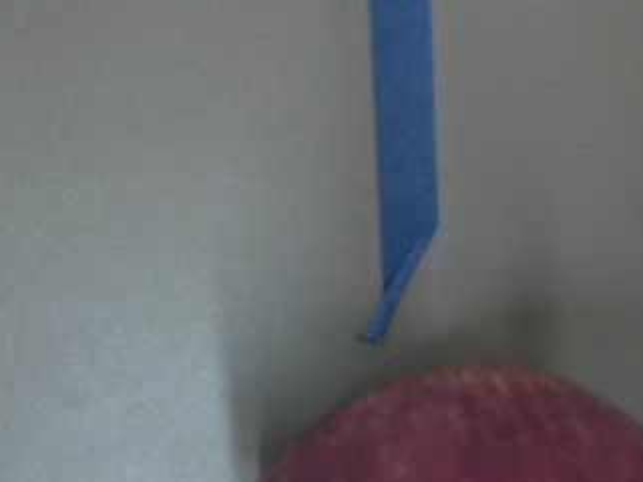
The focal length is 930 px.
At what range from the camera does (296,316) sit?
0.16 m

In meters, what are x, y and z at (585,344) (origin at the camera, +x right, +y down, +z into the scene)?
(0.044, 0.017, 0.154)

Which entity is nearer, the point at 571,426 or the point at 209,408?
the point at 571,426

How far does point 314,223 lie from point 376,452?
0.04 meters

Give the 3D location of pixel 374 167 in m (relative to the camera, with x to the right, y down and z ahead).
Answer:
(0.009, -0.012, 0.154)

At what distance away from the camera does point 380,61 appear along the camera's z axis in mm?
152

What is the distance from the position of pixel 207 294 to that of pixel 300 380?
0.02 metres

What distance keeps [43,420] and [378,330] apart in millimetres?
61

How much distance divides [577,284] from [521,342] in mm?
14

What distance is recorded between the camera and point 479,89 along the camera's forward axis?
151mm

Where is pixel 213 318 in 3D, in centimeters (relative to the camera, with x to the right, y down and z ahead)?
(-1.8, 1.3, 16.0)

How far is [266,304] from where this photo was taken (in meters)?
0.16

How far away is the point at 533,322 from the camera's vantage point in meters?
0.15

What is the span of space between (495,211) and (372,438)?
0.04 m

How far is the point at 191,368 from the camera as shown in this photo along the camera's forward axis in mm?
162

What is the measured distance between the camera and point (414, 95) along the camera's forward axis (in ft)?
0.50

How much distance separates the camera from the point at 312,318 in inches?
6.24

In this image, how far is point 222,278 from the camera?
0.16 metres

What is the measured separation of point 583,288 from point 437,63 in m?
0.04

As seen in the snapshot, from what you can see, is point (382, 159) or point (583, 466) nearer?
point (583, 466)

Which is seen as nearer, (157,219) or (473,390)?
(473,390)
